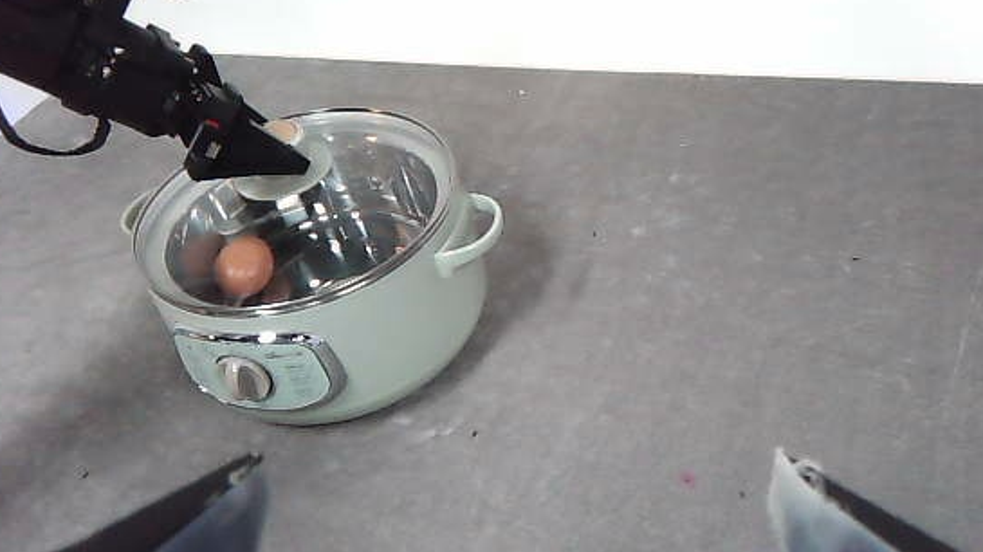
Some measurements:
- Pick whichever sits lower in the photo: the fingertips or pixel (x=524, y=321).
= the fingertips
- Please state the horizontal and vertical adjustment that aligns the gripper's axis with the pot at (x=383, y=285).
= left: 9.9 cm and down: 10.1 cm
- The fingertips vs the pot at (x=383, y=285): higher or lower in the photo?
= lower
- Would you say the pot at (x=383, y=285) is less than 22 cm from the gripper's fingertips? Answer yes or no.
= no
